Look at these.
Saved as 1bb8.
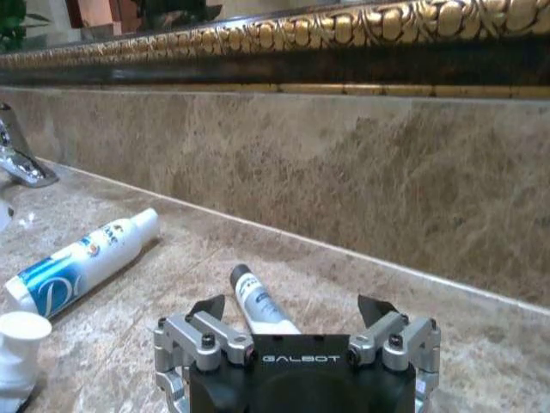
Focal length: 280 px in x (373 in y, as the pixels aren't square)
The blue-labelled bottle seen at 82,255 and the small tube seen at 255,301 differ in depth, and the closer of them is the small tube.
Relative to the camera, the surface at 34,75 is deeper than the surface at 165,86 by 17.8 centimeters.
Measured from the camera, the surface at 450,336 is 21.1 centimeters away.
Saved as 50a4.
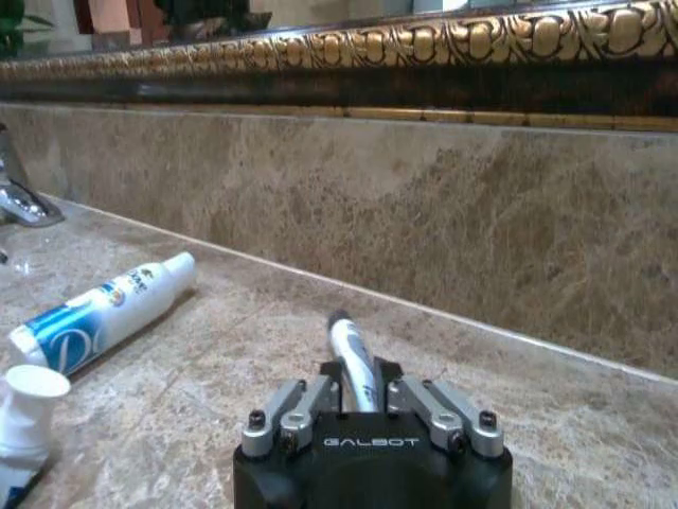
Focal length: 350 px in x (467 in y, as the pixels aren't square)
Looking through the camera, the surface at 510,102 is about 24.3 centimeters away.
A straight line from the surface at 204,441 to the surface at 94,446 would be 6.7 centimeters long.
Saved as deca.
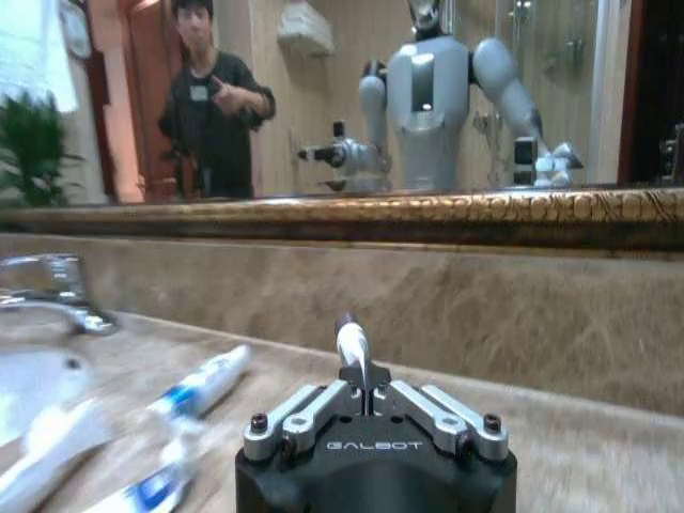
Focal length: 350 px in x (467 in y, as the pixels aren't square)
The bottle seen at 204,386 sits 41.2 centimeters from the camera.
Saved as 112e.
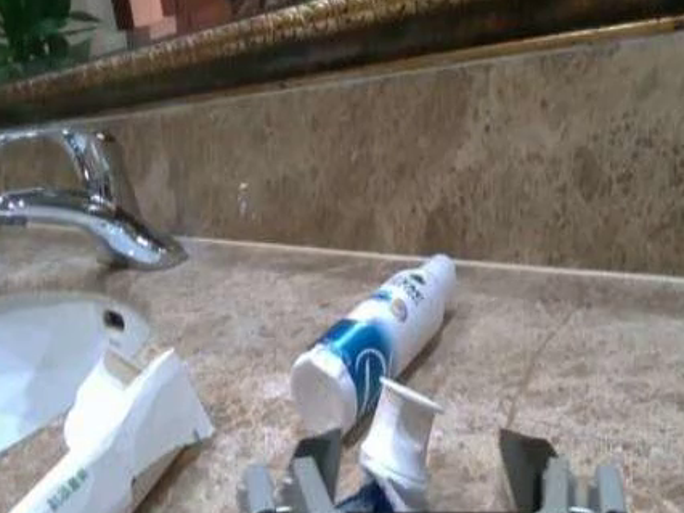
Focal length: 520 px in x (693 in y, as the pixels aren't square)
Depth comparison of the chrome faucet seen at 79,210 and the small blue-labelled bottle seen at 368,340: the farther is the chrome faucet.
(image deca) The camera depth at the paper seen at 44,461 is 31.7 centimeters.
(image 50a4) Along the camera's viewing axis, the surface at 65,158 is 58.4 centimeters out.
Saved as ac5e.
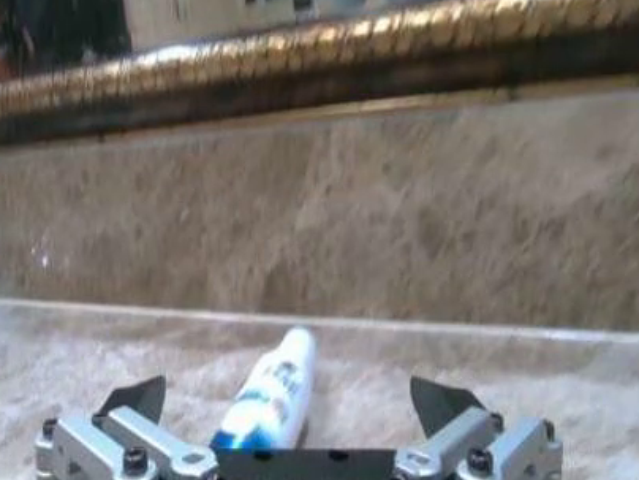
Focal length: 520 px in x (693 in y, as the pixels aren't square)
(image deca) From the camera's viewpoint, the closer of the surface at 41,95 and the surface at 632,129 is the surface at 632,129.
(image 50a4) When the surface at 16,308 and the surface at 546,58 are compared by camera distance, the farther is the surface at 16,308.
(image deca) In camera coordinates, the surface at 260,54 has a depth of 219.1 centimeters.
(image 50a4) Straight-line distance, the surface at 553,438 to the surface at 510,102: 16.8 centimeters.
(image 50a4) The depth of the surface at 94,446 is 20.7 centimeters.
